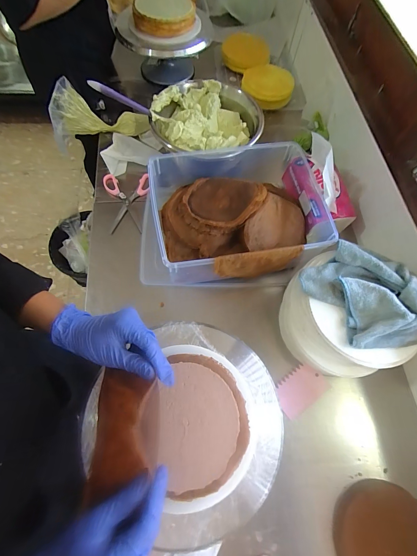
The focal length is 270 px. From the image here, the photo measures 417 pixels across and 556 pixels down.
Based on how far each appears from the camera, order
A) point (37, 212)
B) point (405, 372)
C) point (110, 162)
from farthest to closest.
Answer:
point (37, 212) → point (110, 162) → point (405, 372)

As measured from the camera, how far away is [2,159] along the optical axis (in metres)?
1.67

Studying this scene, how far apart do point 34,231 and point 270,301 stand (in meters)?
1.46

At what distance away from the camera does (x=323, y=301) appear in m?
0.51

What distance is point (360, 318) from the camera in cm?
48.8

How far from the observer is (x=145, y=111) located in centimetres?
67.7

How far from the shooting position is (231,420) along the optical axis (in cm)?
38.7

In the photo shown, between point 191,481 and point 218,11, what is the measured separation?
4.975 ft

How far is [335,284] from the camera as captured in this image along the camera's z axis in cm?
50.9

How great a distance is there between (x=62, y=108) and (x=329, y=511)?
1104 mm

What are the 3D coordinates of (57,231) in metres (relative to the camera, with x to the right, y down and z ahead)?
(-0.643, -0.200, 1.167)

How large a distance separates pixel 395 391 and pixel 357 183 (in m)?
0.48

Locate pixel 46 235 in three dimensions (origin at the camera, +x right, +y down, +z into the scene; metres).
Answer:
(-0.900, -0.236, 1.527)

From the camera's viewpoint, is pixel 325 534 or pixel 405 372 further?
pixel 405 372

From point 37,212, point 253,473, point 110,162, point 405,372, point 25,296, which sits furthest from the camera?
point 37,212

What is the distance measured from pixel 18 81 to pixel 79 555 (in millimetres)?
2146

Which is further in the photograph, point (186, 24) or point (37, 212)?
point (37, 212)

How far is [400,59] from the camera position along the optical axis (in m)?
0.57

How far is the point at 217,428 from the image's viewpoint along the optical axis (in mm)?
382

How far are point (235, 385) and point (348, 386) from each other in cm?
30.5

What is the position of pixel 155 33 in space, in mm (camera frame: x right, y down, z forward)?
(-154, -709, 794)

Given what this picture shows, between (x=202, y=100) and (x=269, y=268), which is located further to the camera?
(x=202, y=100)

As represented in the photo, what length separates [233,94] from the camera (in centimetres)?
75.2
